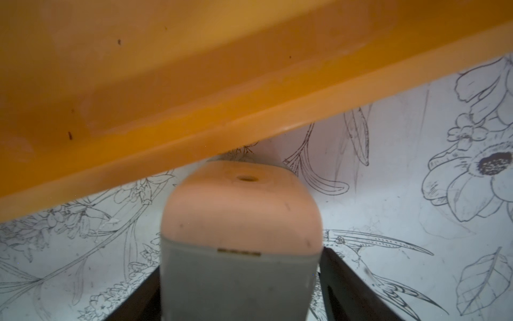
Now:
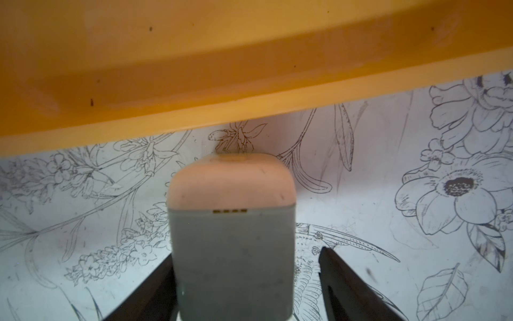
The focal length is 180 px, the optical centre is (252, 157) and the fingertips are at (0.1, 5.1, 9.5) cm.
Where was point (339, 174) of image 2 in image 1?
[355, 171]
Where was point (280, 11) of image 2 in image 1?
out of view
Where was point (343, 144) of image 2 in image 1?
[356, 137]
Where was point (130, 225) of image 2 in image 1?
[136, 258]
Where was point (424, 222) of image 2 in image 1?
[457, 209]
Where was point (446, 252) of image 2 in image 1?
[486, 237]
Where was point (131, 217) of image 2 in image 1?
[135, 250]
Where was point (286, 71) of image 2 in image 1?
[280, 64]
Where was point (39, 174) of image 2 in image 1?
[31, 220]
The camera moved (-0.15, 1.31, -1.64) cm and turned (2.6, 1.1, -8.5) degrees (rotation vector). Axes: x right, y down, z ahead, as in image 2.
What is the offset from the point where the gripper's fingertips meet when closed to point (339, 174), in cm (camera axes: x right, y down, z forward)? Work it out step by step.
In image 1: (355, 171)
Lens distortion: small
Without the rotation = (355, 171) rotated by (-2.6, -1.1, 8.5) degrees = (347, 194)
Parallax in y = 194 - 174 = 20 px
Pixels from centre = 194 - 157 = 37 px
Depth = (focal length · move down - pixels from centre · move ahead) / parallax = (180 · 1.31 - 37 · (-1.64)) / 20 = (235.8 - (-60.68)) / 20 = 296.48 / 20 = 14.8 cm
Right of the camera = (x - centre x) · depth / focal length = (339 - 252) · 14.8 / 180 = 7.2 cm
Down from the camera = (y - centre y) · depth / focal length = (174 - 157) · 14.8 / 180 = 1.4 cm
From the fingertips = (right, down, depth) - fingertips = (7.2, 1.4, 14.8) - (0.1, 5.1, 9.5) = (7.1, -3.7, 5.3) cm
Between the fingers? no
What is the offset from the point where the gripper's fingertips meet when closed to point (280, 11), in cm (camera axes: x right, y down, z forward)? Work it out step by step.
In image 1: out of view, so can't triangulate
Depth by eye ≈ 12.9 cm
Right of the camera ≈ 2.0 cm
Down from the camera ≈ -9.7 cm
From the fingertips = (right, down, depth) - fingertips = (2.0, -9.7, 12.9) - (0.1, 5.1, 9.5) = (1.9, -14.8, 3.4) cm
Between the fingers? no
